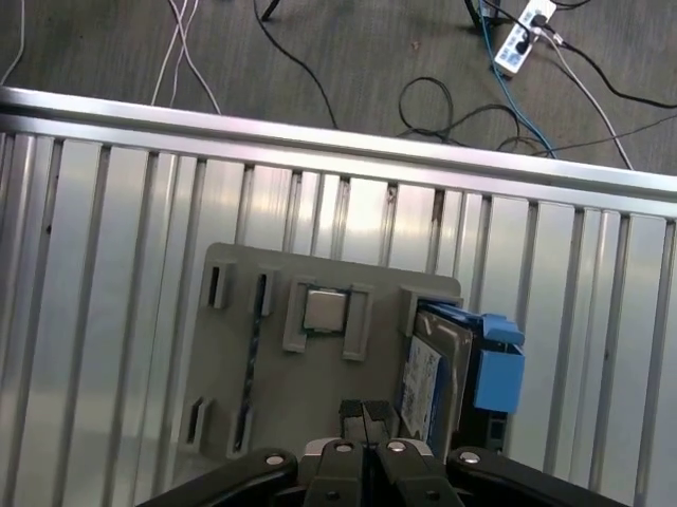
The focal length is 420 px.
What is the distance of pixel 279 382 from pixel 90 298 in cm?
17.3

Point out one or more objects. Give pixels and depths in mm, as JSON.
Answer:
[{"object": "disk", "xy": [433, 382], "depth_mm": 236}, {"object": "grey holder plate", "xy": [237, 371], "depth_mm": 334}, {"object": "square processor chip", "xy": [325, 311], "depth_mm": 329}]

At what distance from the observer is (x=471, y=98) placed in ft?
3.960

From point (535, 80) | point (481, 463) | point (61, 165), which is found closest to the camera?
point (481, 463)

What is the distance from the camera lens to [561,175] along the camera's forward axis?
0.351 m

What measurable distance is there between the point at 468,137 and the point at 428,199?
3.134ft

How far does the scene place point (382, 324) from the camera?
0.336 m

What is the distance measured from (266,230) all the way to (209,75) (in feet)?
3.396

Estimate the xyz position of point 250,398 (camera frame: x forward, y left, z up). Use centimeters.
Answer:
(33.1, 6.8, -11.1)

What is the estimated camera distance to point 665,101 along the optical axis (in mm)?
1228

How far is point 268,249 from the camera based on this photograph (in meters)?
0.340

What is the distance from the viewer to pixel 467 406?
191 mm

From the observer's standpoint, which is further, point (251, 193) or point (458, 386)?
point (251, 193)

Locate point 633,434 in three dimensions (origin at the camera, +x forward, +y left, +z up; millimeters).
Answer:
(349, -250, -149)

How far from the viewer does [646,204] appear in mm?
352

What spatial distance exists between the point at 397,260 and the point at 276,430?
6.62 inches

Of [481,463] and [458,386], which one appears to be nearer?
[481,463]

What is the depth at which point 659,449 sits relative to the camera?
13.75 inches
